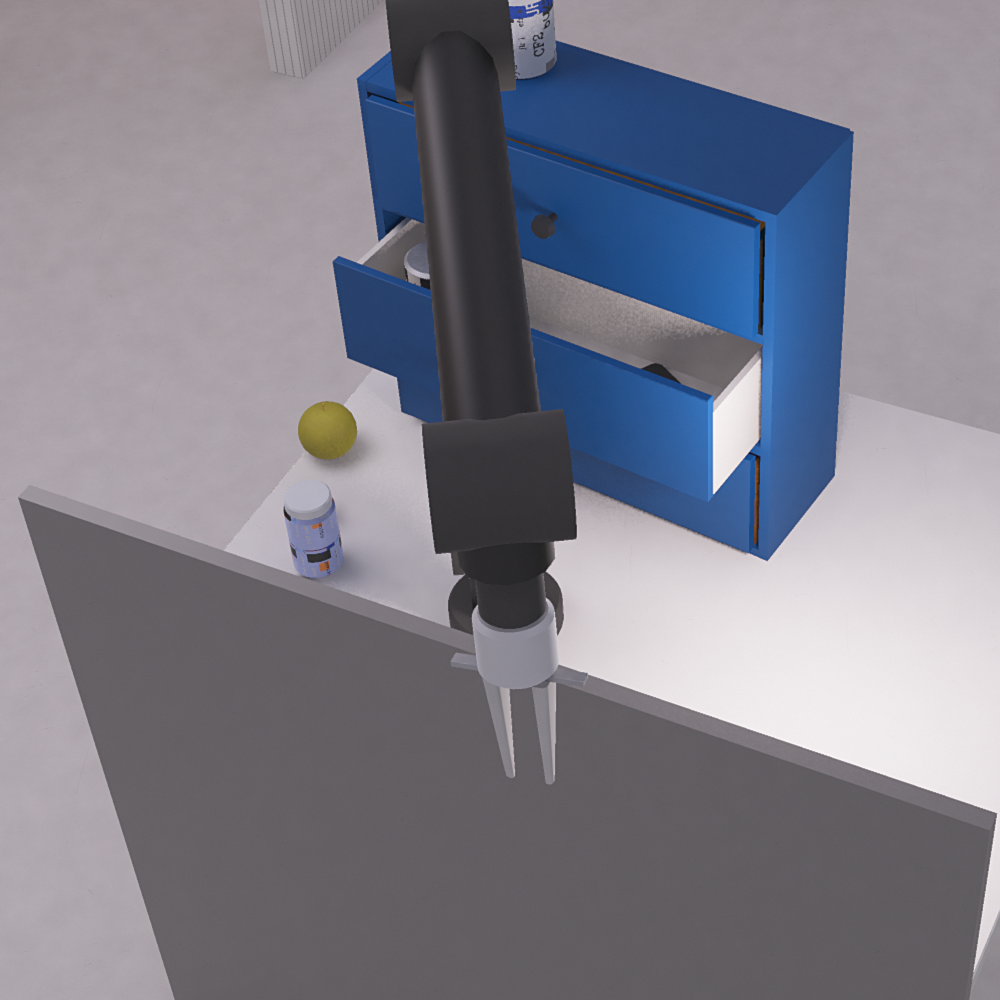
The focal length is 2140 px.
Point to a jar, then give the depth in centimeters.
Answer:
(313, 528), 246.0 centimeters

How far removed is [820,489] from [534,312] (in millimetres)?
403

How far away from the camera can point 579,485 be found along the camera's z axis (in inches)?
102.64

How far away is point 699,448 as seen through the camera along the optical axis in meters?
2.27

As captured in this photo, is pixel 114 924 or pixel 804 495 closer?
pixel 804 495

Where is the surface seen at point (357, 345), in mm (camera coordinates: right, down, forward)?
(-167, -181, 2509)

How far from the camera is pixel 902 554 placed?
97.89 inches

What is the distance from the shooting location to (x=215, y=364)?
148.69 inches

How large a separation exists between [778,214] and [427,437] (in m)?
0.69

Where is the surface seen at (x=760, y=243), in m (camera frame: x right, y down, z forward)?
(0.267, -0.263, 2.193)

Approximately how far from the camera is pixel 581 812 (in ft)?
6.79

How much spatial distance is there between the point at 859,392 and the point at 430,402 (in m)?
1.18

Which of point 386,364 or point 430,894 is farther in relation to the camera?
point 386,364

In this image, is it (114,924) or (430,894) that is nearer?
(430,894)

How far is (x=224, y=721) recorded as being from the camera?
2276 mm

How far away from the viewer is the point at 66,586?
2.25 m

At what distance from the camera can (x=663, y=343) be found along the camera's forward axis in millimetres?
2461

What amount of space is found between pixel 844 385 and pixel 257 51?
5.251ft
